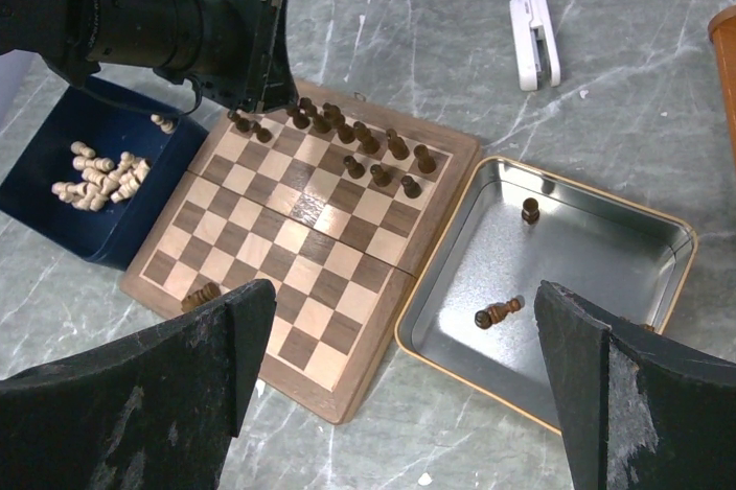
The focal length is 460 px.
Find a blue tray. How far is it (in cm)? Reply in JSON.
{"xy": [60, 224], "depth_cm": 54.3}
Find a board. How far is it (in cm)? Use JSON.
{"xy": [270, 217], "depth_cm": 45.6}
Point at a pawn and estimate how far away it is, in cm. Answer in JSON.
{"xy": [355, 168], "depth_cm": 43.8}
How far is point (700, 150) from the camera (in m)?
0.409
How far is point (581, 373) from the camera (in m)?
0.107
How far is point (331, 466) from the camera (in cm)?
39.8
